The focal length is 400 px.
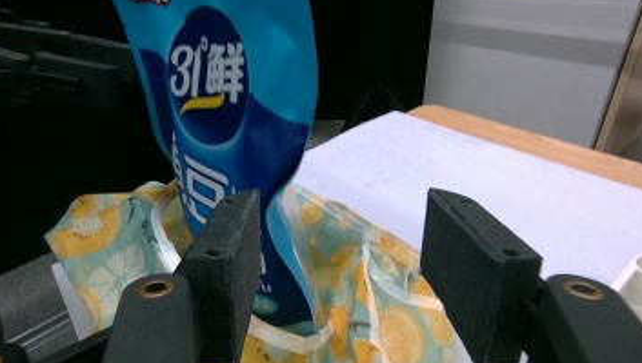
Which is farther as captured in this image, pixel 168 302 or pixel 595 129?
pixel 595 129

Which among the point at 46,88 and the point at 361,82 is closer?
the point at 46,88

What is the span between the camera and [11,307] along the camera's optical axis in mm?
1185

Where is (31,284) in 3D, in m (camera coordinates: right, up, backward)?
(-0.966, -0.344, -1.270)

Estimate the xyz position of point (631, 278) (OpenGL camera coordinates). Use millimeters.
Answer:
(174, -55, -223)

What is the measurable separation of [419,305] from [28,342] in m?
1.285

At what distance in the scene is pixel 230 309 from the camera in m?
0.070

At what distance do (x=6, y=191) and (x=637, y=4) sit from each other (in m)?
1.850

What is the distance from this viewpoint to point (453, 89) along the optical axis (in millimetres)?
1688

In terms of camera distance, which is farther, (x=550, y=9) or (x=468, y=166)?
(x=550, y=9)

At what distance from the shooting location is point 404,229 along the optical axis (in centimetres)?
38.6

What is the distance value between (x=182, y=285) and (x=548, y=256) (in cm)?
35.7

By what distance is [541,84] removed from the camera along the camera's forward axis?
141.8cm

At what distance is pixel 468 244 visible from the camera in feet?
0.265

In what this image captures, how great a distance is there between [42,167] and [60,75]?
1093mm

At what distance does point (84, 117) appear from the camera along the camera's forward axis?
1.128m

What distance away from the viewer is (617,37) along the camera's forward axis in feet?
3.962
